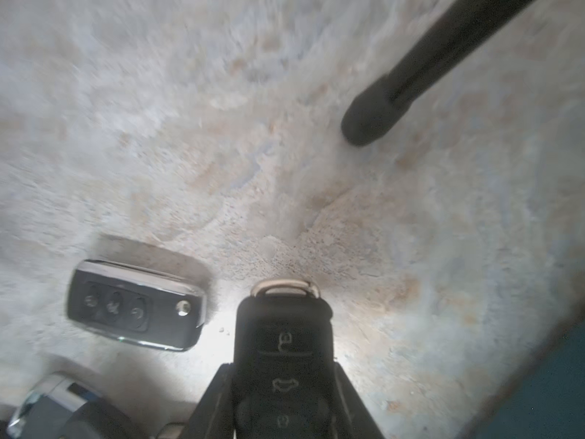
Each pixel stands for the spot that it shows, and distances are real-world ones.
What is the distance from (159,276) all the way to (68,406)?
0.301 ft

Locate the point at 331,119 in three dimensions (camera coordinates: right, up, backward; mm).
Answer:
(19, 45, -123)

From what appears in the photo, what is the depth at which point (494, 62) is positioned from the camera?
0.389 feet

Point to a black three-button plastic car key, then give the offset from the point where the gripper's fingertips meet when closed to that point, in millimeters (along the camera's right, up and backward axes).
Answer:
[282, 334], offset (1, 20, 16)

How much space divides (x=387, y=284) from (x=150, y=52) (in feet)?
0.536

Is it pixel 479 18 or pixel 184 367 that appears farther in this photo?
pixel 184 367

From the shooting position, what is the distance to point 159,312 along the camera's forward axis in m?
0.120

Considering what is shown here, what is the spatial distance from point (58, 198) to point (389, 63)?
0.186 m

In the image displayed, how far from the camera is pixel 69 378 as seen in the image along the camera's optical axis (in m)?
0.143

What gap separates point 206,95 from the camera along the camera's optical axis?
0.407 feet

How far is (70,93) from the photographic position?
0.413 feet

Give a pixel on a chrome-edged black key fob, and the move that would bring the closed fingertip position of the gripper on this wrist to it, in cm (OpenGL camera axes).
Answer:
[136,304], offset (-7.5, 1.4, -2.6)

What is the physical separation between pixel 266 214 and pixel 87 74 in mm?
115

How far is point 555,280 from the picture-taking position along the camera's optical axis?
127 millimetres

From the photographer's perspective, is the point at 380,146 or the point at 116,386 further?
the point at 116,386

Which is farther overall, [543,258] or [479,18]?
[543,258]

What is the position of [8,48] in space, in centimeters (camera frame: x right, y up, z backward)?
(-14.9, 8.4, -12.4)

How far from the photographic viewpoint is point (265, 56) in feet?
0.397

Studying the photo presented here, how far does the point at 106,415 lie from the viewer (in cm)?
12.6
